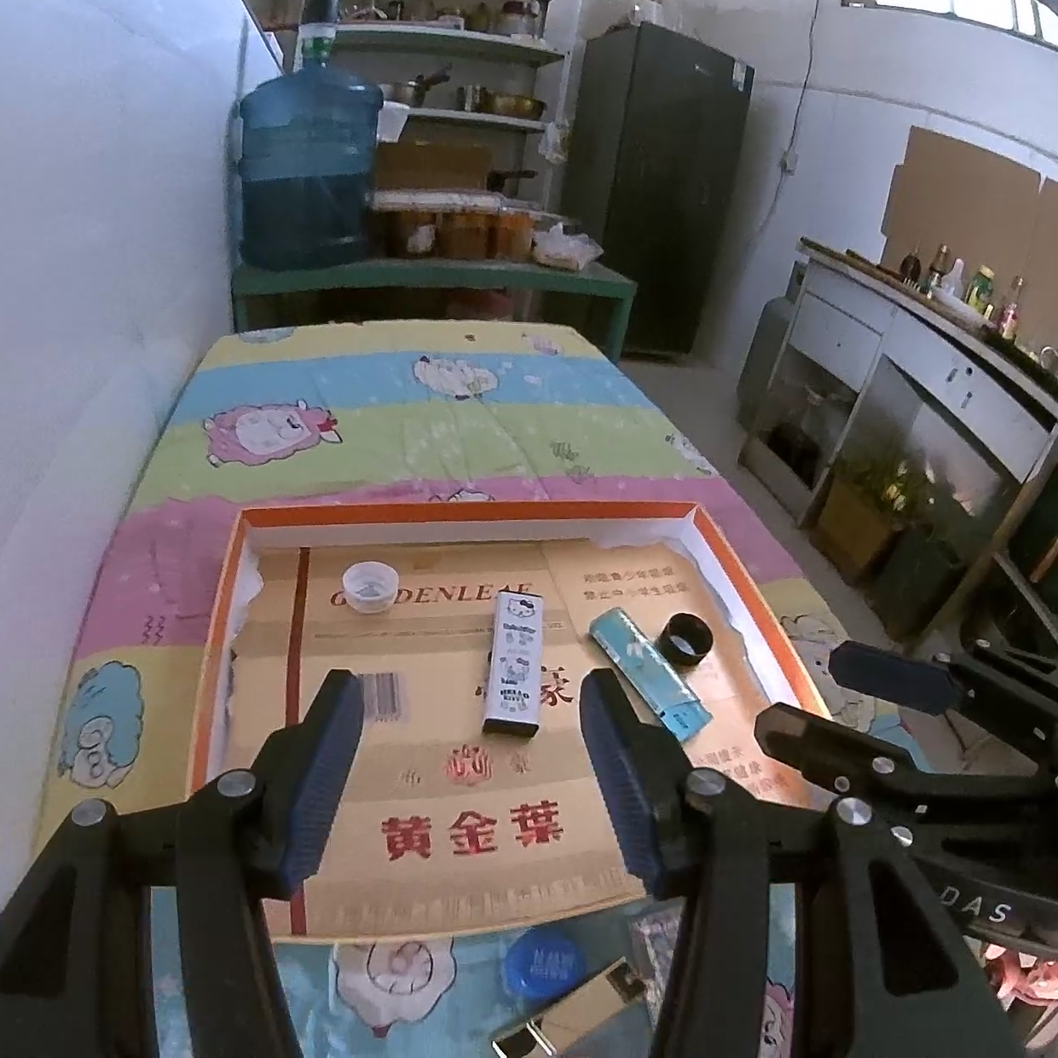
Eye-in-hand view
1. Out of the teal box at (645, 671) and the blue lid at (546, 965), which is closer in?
The blue lid.
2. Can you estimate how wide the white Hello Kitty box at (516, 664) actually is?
Approximately 26 mm.
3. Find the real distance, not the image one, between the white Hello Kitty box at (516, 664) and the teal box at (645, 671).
Approximately 69 mm.
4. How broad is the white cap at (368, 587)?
Approximately 31 mm.
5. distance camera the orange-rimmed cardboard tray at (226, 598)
Approximately 246 mm.
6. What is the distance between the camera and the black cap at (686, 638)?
Approximately 284 mm.
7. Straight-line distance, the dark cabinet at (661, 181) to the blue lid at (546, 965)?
Approximately 2222 mm.
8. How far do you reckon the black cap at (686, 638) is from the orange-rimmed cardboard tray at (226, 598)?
Approximately 255 mm.
